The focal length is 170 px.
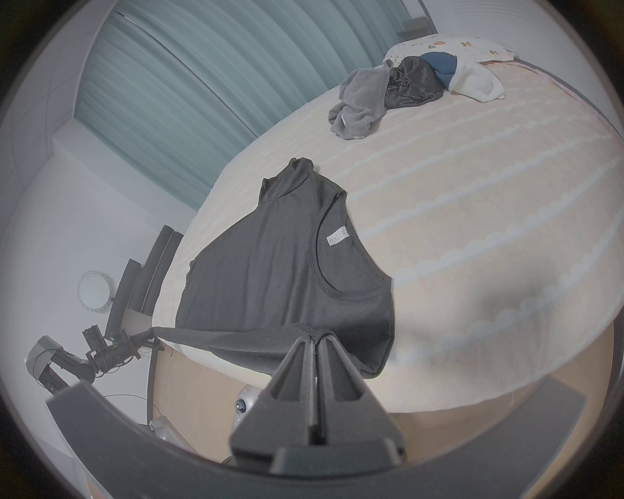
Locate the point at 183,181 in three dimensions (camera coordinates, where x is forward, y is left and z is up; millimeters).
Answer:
(1842, 1740, 921)

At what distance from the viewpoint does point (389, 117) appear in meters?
0.324

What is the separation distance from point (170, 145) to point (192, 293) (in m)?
2.056

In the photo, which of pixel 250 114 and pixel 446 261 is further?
pixel 250 114

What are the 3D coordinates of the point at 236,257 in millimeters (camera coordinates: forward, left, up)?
(384, 180, -19)

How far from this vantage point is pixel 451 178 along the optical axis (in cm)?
18.0

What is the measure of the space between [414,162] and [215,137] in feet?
6.319

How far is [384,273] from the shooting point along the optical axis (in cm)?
18.2

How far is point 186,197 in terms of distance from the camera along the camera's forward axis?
2.075 metres

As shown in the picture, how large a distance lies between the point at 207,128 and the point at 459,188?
203.4 centimetres

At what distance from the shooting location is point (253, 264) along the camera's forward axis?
0.330 m

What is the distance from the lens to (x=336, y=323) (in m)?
0.183

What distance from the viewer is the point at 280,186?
418 millimetres

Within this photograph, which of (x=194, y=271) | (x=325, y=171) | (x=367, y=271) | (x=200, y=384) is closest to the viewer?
(x=367, y=271)

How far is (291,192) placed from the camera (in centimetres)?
38.0

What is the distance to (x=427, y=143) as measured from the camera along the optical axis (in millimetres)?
228

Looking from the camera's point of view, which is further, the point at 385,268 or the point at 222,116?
the point at 222,116

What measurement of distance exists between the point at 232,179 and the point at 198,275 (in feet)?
2.008

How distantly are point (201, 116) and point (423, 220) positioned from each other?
200.5 centimetres

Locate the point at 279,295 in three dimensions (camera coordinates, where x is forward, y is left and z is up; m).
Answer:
(0.252, 0.049, -0.071)

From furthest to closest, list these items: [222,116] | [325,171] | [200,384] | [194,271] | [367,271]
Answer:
[222,116], [200,384], [194,271], [325,171], [367,271]

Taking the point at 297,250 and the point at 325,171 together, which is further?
the point at 325,171

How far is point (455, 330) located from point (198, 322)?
0.494m
